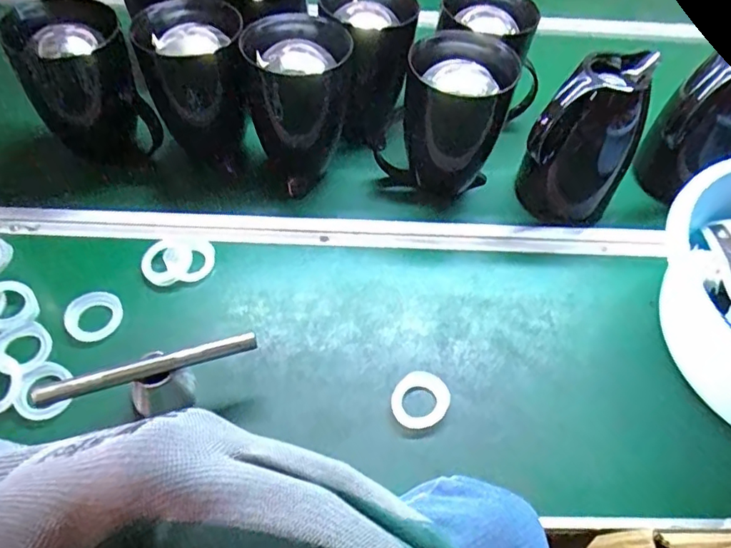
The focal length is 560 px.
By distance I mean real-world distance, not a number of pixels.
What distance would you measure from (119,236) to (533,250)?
52.6 cm

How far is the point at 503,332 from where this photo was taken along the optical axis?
65.3 centimetres

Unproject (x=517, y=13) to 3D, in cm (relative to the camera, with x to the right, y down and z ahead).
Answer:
(19.3, -32.9, 71.1)

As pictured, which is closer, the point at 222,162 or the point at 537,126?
the point at 537,126

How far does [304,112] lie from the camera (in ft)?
2.374

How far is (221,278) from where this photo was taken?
0.667m

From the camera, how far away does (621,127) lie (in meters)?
0.673

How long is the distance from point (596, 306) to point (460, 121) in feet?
0.911

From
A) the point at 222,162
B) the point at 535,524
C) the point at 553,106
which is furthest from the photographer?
the point at 222,162

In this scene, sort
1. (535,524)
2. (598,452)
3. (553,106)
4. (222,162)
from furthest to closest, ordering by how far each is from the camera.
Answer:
1. (222,162)
2. (553,106)
3. (598,452)
4. (535,524)

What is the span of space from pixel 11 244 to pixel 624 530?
2.386 ft

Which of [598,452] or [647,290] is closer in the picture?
[598,452]

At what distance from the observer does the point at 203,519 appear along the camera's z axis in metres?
0.141

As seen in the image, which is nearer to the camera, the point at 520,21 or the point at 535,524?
the point at 535,524

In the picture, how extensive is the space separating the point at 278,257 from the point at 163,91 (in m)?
0.243

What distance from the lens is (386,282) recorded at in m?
0.679

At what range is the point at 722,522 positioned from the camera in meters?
0.538

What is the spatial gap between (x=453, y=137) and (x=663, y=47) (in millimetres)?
503

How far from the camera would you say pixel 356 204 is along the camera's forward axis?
800 millimetres

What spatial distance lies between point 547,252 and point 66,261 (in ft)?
1.962

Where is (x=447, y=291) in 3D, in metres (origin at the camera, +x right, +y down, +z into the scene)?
(0.099, 0.021, 0.674)

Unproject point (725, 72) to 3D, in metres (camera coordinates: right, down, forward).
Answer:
(0.434, -0.243, 0.677)

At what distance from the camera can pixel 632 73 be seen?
68.0 cm
